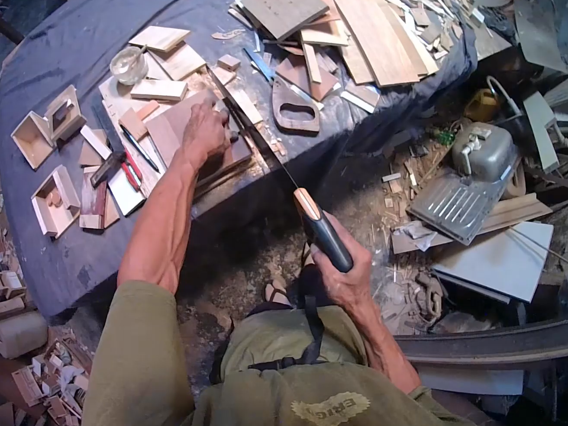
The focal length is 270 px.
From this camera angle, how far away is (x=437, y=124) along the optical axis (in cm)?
151.6

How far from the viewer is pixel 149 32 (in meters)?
0.548

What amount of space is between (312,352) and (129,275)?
0.298 metres

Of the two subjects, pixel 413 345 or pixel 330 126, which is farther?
pixel 413 345

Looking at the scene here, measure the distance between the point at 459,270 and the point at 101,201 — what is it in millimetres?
1509

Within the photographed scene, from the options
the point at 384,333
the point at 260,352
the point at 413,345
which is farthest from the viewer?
the point at 413,345

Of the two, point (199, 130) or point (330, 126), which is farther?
point (330, 126)

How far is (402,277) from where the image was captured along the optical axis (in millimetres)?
1345

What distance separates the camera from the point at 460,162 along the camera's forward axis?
3.966 ft

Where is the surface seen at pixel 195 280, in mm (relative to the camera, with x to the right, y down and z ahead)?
(-437, 338, 1241)

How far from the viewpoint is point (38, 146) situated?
0.494 meters

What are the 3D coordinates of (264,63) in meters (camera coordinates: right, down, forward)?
(-0.038, -0.360, 0.566)

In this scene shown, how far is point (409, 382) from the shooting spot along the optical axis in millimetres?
306

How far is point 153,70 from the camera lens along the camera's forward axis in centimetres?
52.4

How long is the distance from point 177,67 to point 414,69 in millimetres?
608

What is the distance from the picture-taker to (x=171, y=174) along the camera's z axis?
34.0 cm

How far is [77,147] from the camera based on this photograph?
1.682ft

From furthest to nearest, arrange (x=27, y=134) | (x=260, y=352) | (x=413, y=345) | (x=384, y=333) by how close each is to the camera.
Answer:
(x=413, y=345)
(x=27, y=134)
(x=260, y=352)
(x=384, y=333)

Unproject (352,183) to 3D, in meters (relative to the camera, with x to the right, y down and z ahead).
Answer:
(0.366, -0.155, 1.378)

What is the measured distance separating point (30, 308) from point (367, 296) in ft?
6.697

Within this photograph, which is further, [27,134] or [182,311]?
[182,311]

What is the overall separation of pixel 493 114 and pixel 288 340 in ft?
7.895

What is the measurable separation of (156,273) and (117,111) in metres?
0.463
